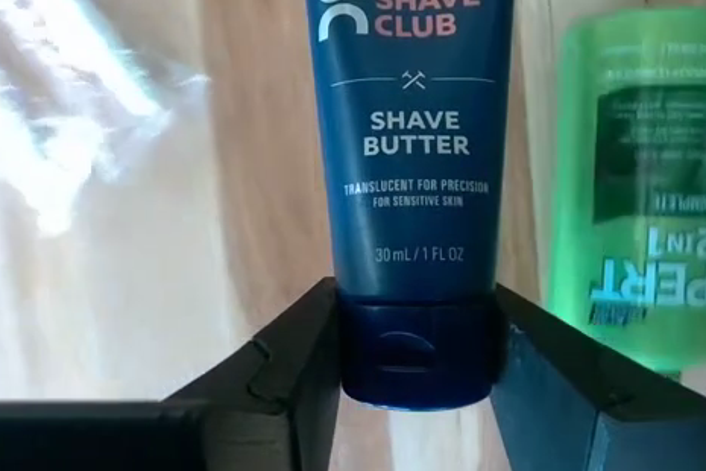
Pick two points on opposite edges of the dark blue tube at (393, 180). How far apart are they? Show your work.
Actual span ≈ 3.1 cm
Edge pixels: (325, 180), (501, 180)
Span in the image = 501 − 325 = 176 px
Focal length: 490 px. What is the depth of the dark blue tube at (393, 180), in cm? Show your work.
Distance = focal length × actual span / span in the image = 490 × 3.1 / 176 = 8.6 cm
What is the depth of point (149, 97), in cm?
13.6
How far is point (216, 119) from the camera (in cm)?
13.9
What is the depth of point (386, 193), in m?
0.08
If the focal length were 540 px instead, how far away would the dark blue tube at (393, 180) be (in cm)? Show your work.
Distance = focal length × actual span / span in the image = 540 × 3.1 / 176 = 9.5 cm
